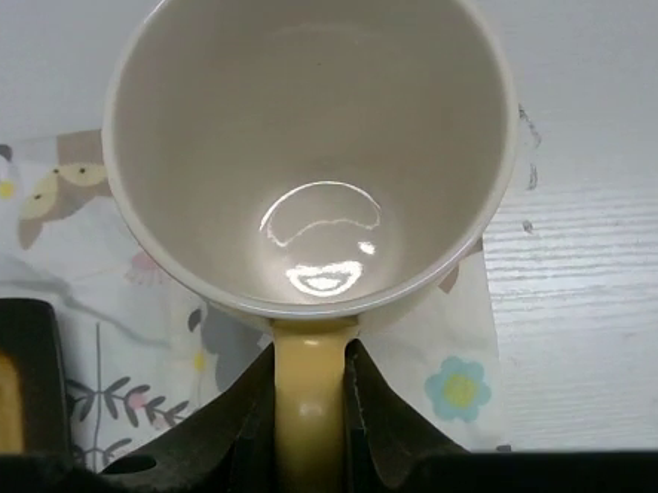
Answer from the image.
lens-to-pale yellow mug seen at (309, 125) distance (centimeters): 17
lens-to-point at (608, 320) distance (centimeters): 24
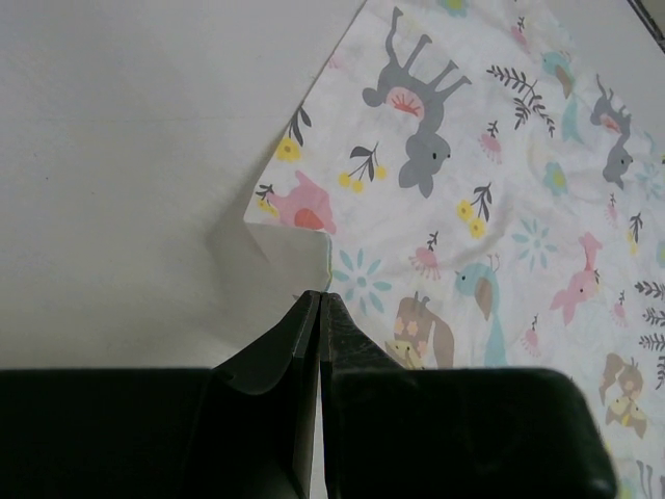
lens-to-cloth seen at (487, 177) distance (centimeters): 27
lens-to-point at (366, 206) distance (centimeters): 23
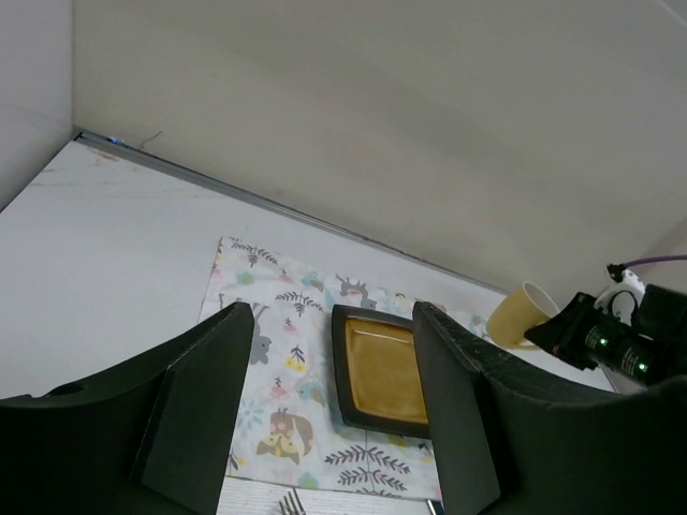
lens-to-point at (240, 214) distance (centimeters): 71
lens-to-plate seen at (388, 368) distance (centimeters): 61
